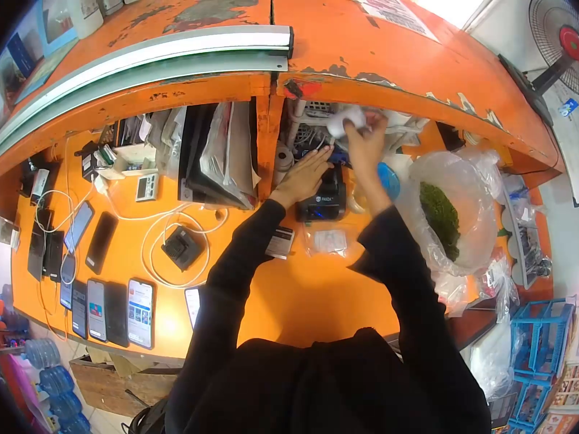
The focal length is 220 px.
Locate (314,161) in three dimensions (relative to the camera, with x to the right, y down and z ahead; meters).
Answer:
(0.050, -0.114, 0.446)

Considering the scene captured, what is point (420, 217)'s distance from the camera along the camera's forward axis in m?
0.326

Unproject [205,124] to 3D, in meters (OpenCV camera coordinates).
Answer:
(-0.141, -0.152, 0.328)

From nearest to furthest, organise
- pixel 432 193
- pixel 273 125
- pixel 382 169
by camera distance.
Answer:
pixel 273 125 → pixel 382 169 → pixel 432 193

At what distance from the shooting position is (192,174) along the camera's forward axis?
333 millimetres

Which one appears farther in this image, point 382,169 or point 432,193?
point 432,193

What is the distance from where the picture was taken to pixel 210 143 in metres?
0.311

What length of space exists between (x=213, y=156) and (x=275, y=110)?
123mm

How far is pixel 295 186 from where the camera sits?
1.414ft

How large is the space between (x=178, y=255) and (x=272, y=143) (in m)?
0.314

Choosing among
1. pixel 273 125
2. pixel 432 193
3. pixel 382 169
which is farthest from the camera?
pixel 432 193

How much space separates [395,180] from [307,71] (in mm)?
358

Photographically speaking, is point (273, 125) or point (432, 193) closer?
point (273, 125)

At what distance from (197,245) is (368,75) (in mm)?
453

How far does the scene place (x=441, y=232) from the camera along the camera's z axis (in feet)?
1.504

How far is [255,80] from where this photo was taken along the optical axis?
0.519 feet

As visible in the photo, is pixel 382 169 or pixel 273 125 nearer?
pixel 273 125

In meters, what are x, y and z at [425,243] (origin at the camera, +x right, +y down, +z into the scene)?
(0.224, 0.044, 0.316)

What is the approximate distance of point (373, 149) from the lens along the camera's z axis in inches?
12.32

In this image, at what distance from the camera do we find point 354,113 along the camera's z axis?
0.322 m

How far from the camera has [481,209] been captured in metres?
0.379

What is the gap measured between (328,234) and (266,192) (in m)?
0.180

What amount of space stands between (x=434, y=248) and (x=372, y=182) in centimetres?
15.7
